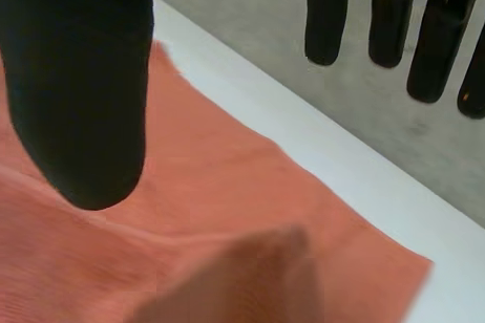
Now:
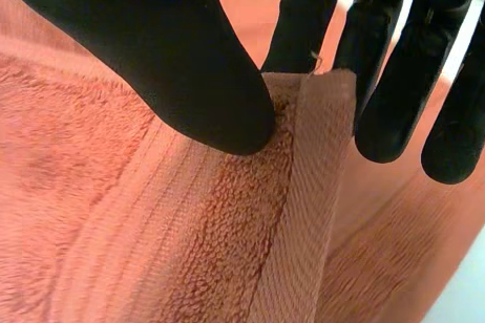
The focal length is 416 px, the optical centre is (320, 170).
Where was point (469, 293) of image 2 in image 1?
out of view
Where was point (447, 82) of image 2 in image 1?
[361, 218]
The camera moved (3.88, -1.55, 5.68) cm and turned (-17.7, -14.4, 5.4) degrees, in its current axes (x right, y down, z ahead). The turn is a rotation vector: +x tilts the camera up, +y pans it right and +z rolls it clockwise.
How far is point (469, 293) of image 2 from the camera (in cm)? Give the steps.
Match in image 1: out of view, so can't triangulate
Estimated depth ≈ 19.2 cm
